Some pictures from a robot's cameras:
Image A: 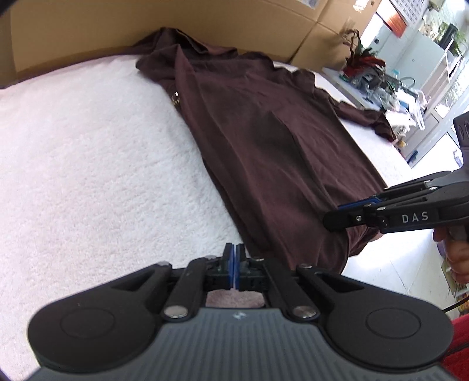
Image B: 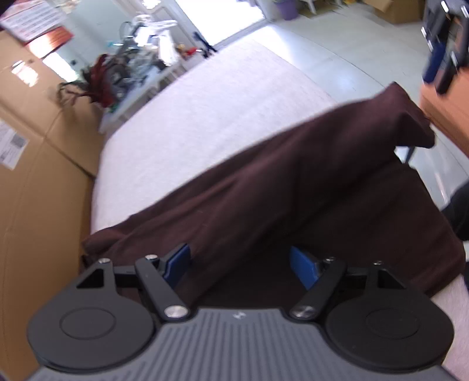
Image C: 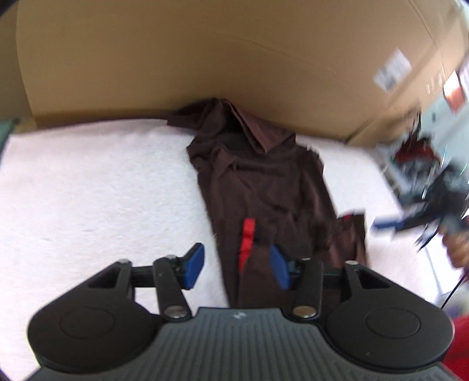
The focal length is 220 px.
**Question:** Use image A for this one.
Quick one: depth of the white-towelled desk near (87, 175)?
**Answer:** 16.4 cm or so.

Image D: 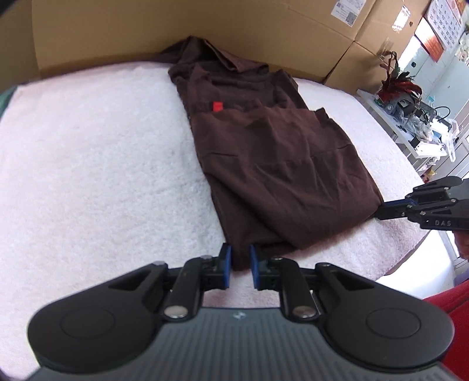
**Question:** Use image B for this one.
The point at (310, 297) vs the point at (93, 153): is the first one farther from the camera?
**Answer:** no

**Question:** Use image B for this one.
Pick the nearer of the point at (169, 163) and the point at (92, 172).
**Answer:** The point at (169, 163), it seems.

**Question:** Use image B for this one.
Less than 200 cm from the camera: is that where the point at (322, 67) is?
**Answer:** yes

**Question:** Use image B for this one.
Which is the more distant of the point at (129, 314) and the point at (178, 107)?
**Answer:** Probably the point at (178, 107).

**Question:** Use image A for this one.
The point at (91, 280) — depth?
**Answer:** 12.2 cm, roughly.

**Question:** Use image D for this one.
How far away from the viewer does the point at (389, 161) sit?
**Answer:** Its depth is about 36.8 cm.

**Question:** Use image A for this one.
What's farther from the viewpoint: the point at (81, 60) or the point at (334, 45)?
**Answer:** The point at (334, 45).

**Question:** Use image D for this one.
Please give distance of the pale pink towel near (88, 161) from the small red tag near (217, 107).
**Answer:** About 15.9 cm.

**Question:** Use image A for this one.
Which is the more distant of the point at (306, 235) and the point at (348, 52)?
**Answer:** The point at (348, 52) is the farther one.

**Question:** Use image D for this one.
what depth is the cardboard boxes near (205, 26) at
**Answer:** Around 29.7 cm.

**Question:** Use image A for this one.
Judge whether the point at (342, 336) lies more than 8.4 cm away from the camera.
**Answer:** no

